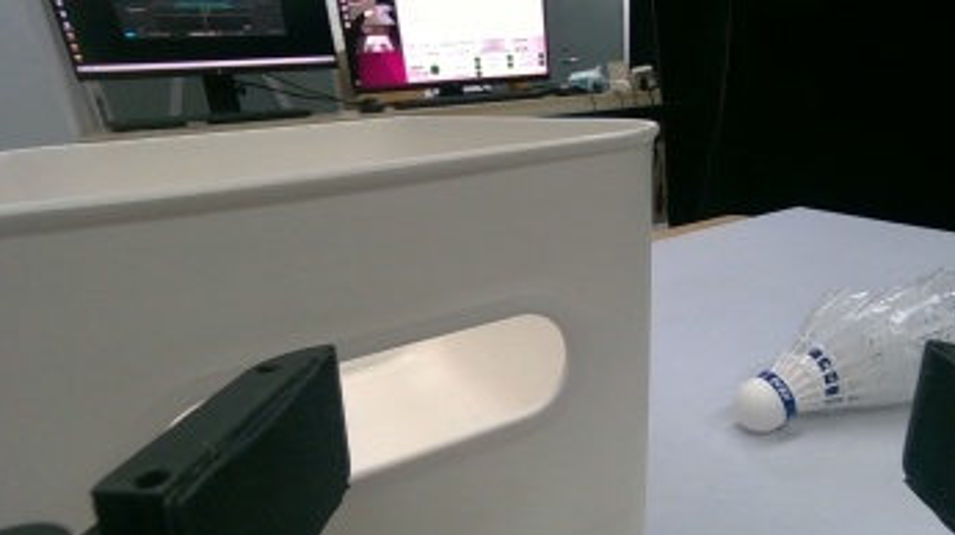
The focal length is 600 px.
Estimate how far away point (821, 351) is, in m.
0.287
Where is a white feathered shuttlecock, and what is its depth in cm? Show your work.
Location: (851, 362)
Edges: (857, 292), (882, 403)
Size in the image = √((882 − 857)² + (403 − 292)²) = 114 px
Physical size ≈ 5.5 cm
Depth = focal length × physical size / size in the image = 600 × 5.5 / 114 = 28.9 cm
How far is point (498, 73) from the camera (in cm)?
182.5
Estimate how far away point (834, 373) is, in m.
0.286
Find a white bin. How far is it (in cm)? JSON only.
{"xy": [429, 241], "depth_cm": 11.8}
